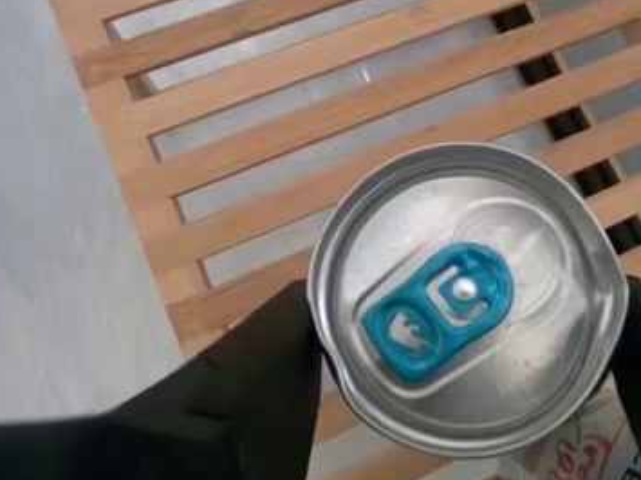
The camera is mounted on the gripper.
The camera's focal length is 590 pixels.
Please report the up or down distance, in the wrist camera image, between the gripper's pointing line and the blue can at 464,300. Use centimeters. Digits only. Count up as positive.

+1.0

